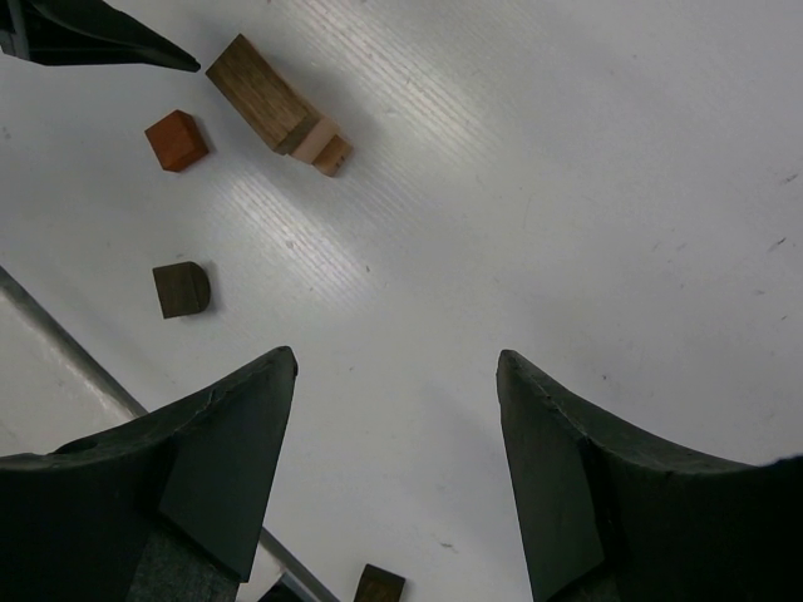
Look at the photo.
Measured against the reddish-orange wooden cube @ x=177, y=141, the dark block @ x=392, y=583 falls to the right in the image.
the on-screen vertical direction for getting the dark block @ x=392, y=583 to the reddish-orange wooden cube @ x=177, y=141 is up
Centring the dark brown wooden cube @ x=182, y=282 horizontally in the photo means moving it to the right.
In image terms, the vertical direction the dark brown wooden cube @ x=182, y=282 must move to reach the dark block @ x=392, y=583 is down.
